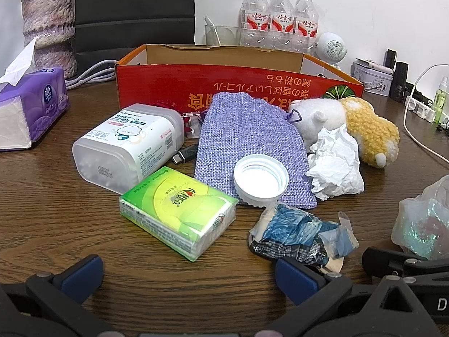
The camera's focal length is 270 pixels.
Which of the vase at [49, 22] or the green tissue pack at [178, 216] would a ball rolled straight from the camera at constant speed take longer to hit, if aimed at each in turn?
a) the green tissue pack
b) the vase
b
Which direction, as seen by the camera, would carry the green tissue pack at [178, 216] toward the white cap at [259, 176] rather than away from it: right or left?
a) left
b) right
b
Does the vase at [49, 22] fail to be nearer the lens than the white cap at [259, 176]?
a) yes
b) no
a
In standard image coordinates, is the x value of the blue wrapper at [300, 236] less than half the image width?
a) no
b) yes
a
